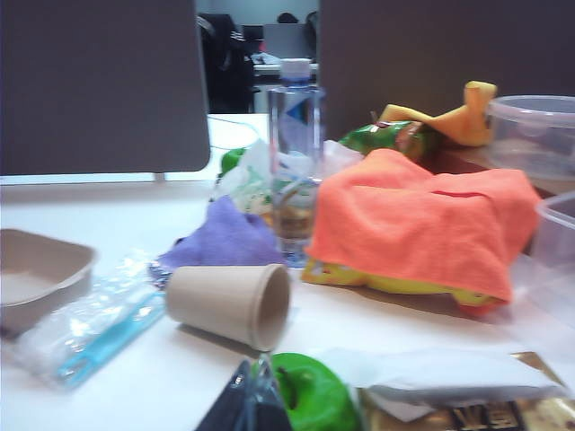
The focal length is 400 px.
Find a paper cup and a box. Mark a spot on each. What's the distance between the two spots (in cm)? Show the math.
Paper cup: pixel (236, 303), depth ≈ 31.9 cm
Box: pixel (532, 126), depth ≈ 48.8 cm
Gap in the image plane ≈ 37.4 cm
Depth gap = 48.8 − 31.9 = 16.9 cm
Straight-line distance = √(gap in the image plane² + depth gap²) = √(37.4² + 16.9²) = 41.0 cm
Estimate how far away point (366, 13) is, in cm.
63.7
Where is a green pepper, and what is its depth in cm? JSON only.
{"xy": [314, 394], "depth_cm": 22.5}
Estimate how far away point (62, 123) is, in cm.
65.1
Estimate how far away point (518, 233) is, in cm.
37.9
